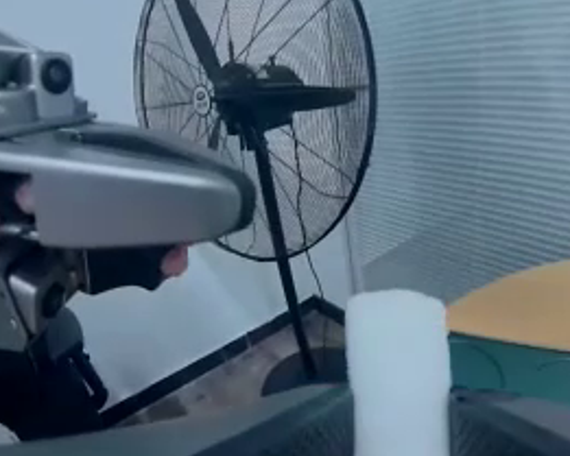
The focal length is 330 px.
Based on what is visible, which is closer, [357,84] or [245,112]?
[357,84]

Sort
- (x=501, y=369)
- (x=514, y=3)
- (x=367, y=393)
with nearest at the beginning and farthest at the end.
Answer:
(x=367, y=393) < (x=501, y=369) < (x=514, y=3)

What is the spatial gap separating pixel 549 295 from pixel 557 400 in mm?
275

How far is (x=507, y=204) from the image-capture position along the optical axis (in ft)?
2.229

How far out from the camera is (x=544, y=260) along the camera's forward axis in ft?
2.063

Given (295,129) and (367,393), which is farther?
(295,129)

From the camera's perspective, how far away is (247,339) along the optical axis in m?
1.647

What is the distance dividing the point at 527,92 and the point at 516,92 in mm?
27

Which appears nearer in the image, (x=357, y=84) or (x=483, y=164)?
(x=357, y=84)

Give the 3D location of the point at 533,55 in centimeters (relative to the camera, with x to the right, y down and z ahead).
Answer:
(50.1, -38.3, 51.4)

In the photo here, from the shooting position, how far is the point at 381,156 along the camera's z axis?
1.008m

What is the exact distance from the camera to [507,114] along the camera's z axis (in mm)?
612

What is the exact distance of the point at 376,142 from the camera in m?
1.005

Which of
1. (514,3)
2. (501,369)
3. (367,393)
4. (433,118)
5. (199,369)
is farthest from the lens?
(199,369)

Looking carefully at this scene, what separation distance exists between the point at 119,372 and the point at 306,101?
1370mm

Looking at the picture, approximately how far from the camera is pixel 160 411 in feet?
4.678

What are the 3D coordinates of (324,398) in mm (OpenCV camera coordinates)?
(10, 55, 100)

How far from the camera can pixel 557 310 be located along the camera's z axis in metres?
0.342

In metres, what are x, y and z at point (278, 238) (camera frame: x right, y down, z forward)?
(-0.018, 0.028, 0.873)

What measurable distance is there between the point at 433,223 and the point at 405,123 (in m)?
0.314

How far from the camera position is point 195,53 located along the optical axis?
2.579 ft

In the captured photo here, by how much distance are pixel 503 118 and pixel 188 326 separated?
143.6 cm

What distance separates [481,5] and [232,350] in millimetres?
1675
